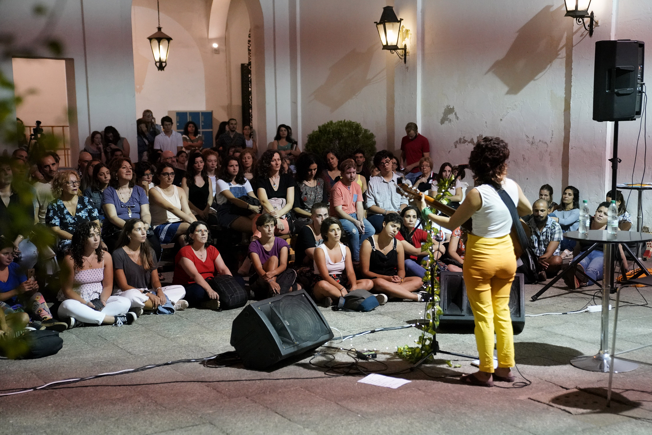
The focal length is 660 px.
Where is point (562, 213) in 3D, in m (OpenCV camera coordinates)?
(2.97, -0.05, 8.22)

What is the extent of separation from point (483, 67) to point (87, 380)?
746 centimetres

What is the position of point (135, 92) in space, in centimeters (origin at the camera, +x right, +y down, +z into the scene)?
(-456, -298, 1571)

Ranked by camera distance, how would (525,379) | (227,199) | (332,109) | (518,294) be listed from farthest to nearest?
(332,109) → (227,199) → (518,294) → (525,379)

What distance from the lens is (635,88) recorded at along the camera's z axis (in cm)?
698

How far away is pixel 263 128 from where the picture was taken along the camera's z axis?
12547mm

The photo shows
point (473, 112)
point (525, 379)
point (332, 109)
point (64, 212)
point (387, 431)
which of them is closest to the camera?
point (387, 431)

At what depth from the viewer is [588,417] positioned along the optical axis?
3572mm

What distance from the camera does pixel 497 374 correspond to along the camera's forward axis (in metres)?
4.09

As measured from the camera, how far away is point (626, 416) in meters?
3.58

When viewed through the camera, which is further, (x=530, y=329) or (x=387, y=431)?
(x=530, y=329)

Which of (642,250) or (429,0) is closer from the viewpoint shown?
(642,250)

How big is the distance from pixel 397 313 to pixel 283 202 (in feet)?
7.85

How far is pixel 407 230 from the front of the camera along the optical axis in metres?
7.18

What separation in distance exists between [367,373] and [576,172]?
5.51 meters

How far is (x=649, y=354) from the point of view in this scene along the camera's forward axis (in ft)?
15.3

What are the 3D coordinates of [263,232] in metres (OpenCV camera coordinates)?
(-0.63, 0.15, 6.61)

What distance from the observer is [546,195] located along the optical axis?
8.41 metres

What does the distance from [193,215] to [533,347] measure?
4.23 metres

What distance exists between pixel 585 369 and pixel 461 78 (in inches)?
255

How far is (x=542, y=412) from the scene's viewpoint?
3.63 meters

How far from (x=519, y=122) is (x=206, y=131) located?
9.12 m

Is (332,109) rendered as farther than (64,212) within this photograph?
Yes
